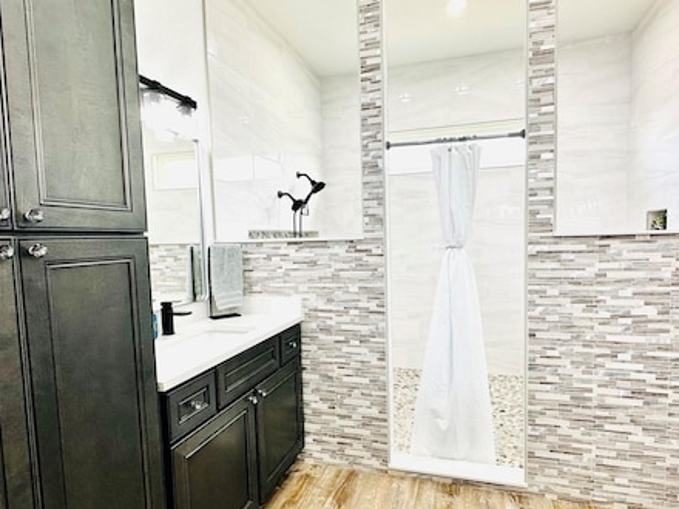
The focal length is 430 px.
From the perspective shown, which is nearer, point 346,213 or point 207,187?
point 207,187

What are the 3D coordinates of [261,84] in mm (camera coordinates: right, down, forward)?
(-526, -1162, 3011)

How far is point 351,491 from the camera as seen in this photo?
85.4 inches

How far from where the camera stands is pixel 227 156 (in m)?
2.63

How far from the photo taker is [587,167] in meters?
3.27

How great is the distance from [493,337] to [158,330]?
2.73 meters

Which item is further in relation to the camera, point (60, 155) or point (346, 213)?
point (346, 213)

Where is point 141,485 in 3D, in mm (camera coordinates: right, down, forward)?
(-575, 674, 1261)

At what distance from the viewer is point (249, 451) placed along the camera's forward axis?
72.9 inches

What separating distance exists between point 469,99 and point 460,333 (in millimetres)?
2168

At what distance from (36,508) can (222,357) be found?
74cm

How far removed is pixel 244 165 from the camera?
2816 mm

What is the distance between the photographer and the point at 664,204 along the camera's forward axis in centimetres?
276

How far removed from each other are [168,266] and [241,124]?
43.4 inches

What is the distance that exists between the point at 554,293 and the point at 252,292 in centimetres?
160

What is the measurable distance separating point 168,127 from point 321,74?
2.11m

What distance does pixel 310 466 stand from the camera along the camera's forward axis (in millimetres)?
2414

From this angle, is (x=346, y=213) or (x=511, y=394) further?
(x=346, y=213)

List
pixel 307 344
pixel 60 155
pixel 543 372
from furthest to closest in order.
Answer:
pixel 307 344, pixel 543 372, pixel 60 155

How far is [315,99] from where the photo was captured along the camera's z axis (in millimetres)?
3885

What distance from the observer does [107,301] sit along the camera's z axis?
117cm

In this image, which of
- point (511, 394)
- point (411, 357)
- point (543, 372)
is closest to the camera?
point (543, 372)

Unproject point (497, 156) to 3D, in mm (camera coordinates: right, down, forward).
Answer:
(1319, -809, 3558)
